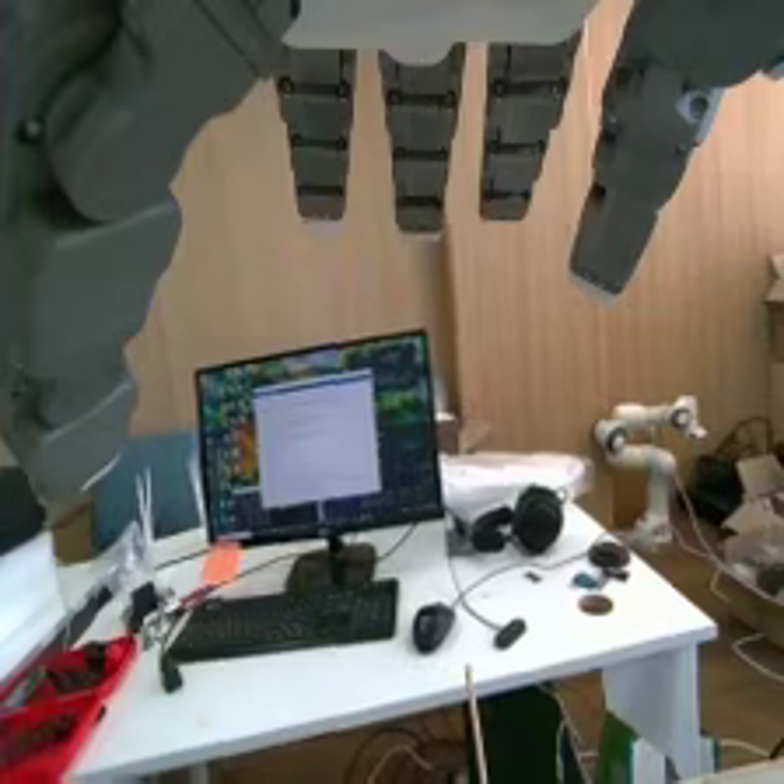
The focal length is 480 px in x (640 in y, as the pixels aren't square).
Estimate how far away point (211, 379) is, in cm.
111.0
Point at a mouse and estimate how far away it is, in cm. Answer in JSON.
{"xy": [435, 624], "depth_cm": 82.8}
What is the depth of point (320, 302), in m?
2.719
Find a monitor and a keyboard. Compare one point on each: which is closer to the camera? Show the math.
Monitor: at (323, 442), depth ~ 108.3 cm
Keyboard: at (355, 614), depth ~ 92.9 cm
Depths: 92.9 < 108.3
Answer: keyboard
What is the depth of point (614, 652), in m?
0.753
